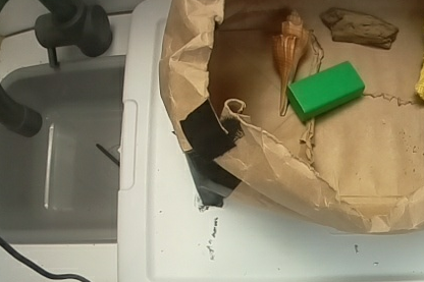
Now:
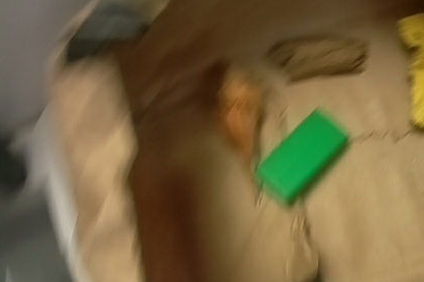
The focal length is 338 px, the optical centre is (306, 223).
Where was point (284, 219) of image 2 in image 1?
[298, 131]
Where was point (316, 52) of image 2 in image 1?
[359, 22]
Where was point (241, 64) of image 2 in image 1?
[301, 15]
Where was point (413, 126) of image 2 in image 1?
[414, 98]
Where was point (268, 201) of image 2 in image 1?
[291, 114]
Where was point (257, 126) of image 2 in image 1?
[299, 60]
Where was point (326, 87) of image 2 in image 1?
[359, 51]
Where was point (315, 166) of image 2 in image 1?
[332, 98]
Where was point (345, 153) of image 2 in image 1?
[357, 101]
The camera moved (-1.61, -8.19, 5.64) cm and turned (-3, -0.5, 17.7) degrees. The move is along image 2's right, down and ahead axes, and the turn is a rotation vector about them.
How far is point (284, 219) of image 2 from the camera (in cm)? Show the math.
Match in image 1: (298, 131)
Lens distortion: small
With the camera's turn undone = (298, 131) rotated by (3, 0.5, -17.7) degrees = (270, 119)
Parallax in y = 119 − 219 = -100 px
Pixels from centre = 119 − 223 = -104 px
Depth = (focal length × move down − pixels from centre × move ahead) / parallax = (338 × (-8.19) − (-104) × 5.64) / (-100) = (-2768.22 − (-586.56)) / (-100) = -2181.66 / (-100) = 21.8 cm
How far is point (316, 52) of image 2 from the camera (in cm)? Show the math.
Match in image 1: (359, 22)
Lens distortion: too large to triangulate
Estimated depth ≈ 21.3 cm
